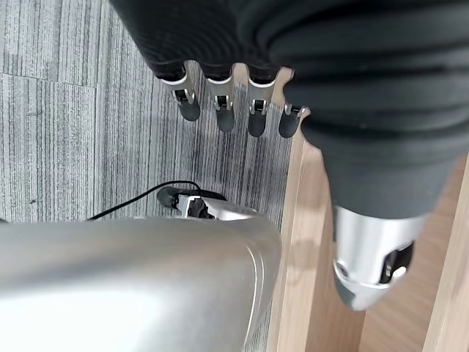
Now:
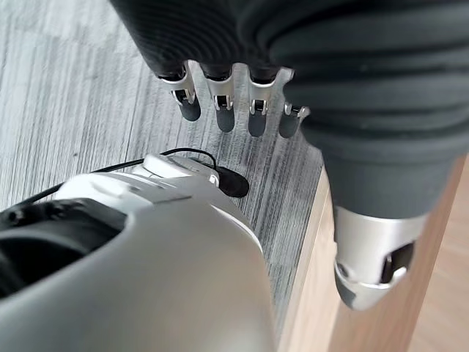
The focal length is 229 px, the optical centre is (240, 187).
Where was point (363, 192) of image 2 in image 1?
on the gripper
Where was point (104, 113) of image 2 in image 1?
[59, 151]
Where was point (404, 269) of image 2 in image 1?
on the gripper
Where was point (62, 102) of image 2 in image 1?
[3, 145]
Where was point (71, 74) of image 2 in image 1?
[8, 112]
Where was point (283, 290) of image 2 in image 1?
hidden
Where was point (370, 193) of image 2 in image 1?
on the gripper
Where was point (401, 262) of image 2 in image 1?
on the gripper
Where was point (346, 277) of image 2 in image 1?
on the gripper
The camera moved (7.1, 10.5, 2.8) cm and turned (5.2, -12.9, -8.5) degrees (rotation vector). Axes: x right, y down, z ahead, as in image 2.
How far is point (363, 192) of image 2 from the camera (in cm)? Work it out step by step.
Same point in image 1: it moves with the camera, so can't triangulate
Estimated depth ~ 5.7 cm
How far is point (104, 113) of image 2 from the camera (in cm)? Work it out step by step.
Same point in image 1: (59, 151)
Lens distortion: small
With the camera's turn undone = (59, 151) rotated by (-5.2, 12.9, 8.5) degrees = (137, 156)
Shift in y = 156 - 113 = 43 px
Pixels from centre = 156 - 187 = -31 px
Depth = (focal length * move down - pixels from centre * move ahead) / shift = (229 * 10.5 - (-31) * 2.8) / 43 = (2404.5 - (-86.8)) / 43 = 2491.3 / 43 = 57.9 cm
